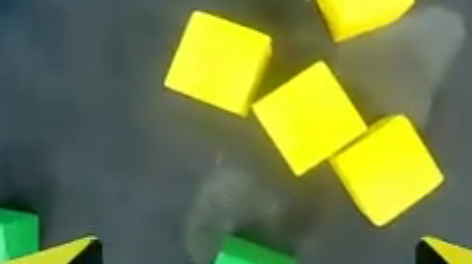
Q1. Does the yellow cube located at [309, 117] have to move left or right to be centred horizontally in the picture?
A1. left

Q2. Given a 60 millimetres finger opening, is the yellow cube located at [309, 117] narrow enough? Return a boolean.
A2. true

